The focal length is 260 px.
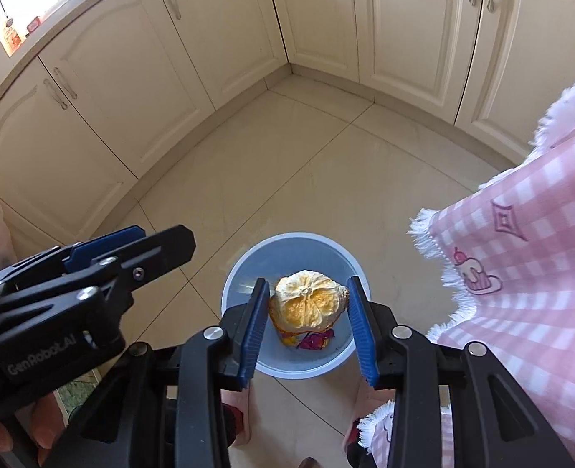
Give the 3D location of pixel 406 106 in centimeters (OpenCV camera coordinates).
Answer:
(43.7, -47.2, 79.7)

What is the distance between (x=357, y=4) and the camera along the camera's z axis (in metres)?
0.555

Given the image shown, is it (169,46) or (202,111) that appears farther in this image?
(202,111)

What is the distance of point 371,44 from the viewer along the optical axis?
0.668 metres

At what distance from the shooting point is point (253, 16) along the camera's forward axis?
0.759 meters

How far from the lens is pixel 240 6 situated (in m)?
0.689

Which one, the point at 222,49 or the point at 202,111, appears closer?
the point at 222,49

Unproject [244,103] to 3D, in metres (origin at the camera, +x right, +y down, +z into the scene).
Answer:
(-0.204, -0.589, 1.065)

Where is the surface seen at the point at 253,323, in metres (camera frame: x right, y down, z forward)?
(-0.012, 0.032, 0.089)

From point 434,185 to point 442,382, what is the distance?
78.7cm

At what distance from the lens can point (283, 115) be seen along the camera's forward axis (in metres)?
0.988

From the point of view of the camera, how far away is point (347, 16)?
0.623 m

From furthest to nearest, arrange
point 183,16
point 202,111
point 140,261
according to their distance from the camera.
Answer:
point 202,111, point 183,16, point 140,261

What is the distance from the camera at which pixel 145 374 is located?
59mm

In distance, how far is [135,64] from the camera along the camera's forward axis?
606 mm

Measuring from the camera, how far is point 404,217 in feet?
2.247

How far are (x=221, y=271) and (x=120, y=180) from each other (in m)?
0.559

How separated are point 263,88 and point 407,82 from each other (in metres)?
0.666

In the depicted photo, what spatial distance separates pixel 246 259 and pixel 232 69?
2.803ft

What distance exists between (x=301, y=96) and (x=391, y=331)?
114.4 cm

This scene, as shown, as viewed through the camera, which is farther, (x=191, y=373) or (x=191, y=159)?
(x=191, y=159)

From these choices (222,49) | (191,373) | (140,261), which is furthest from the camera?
(222,49)

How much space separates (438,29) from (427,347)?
2.607 ft
